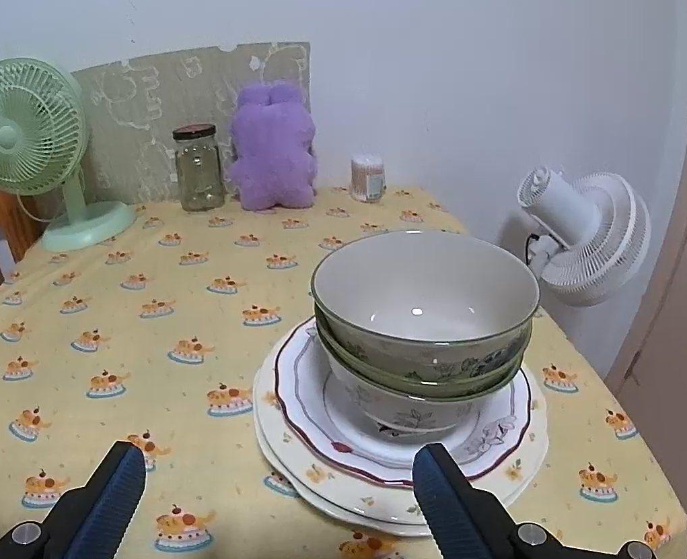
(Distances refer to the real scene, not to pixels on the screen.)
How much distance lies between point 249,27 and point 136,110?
0.812 ft

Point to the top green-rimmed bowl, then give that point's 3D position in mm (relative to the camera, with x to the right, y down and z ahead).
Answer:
[422,309], at (53, 19, 270)

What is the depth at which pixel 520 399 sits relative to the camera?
0.845 feet

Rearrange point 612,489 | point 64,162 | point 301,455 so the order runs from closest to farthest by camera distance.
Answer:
1. point 301,455
2. point 612,489
3. point 64,162

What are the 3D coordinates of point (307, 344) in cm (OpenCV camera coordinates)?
(-2.6, 4.7, 29.7)

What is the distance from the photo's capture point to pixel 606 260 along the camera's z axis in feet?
2.108

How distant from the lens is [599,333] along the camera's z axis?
46.37 inches

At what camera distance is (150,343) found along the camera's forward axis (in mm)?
362

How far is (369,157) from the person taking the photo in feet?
2.290

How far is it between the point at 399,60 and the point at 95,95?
549 mm

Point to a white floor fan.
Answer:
[591,235]

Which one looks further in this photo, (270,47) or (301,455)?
(270,47)

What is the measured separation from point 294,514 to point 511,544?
19.2 centimetres

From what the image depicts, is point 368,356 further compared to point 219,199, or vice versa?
point 219,199

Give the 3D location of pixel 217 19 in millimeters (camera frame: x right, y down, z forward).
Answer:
(-191, -456, 588)

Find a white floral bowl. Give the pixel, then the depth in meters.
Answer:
[402,410], 0.202 meters

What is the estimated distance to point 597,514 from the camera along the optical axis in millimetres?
223

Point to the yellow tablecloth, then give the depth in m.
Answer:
(160, 349), 0.355 m

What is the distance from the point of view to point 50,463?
0.230 m

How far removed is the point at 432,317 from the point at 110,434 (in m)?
0.253

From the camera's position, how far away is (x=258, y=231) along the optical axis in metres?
0.590
